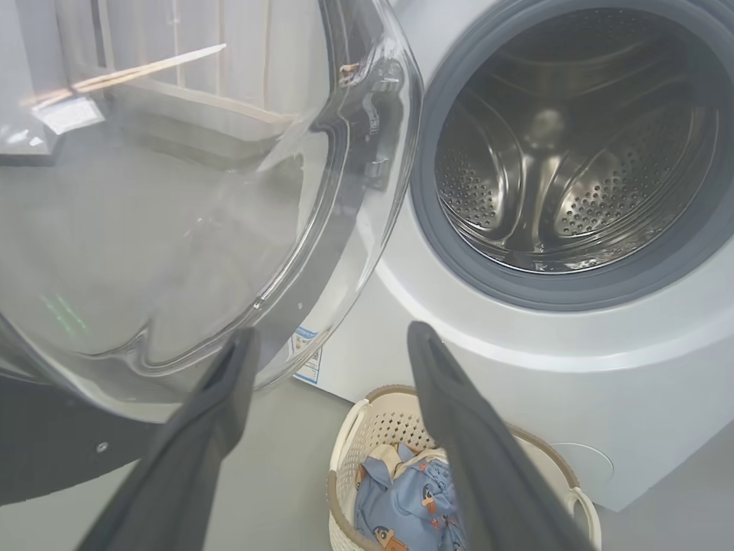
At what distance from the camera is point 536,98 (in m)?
0.573

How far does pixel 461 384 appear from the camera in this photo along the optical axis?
8.6 centimetres

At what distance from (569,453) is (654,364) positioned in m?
0.179

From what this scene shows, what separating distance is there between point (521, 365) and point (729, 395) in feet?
0.696

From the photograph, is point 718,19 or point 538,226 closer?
point 718,19

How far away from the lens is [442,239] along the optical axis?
43.9 cm

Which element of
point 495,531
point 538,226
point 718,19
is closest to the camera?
point 495,531

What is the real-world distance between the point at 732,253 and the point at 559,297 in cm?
15.7

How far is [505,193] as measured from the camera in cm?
67.4

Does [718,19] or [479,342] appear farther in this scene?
[479,342]

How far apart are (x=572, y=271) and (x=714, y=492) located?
54.4 centimetres

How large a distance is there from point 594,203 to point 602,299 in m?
0.281

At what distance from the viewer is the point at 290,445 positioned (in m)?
0.549

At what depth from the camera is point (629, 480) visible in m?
0.514

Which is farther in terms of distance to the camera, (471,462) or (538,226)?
(538,226)

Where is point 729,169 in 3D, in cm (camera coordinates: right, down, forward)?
(31.8, -9.3, 33.0)

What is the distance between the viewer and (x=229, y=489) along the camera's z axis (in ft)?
1.573

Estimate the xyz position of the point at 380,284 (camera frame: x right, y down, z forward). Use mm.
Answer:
(17, 11, 476)

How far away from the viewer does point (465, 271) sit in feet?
1.486

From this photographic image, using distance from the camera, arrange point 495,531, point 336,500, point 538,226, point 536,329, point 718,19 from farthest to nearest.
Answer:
point 538,226, point 536,329, point 336,500, point 718,19, point 495,531

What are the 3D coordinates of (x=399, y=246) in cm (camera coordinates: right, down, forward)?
(3.9, -3.6, 45.8)

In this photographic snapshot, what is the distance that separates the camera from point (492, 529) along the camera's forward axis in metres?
0.063

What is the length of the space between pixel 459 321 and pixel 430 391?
0.413 m
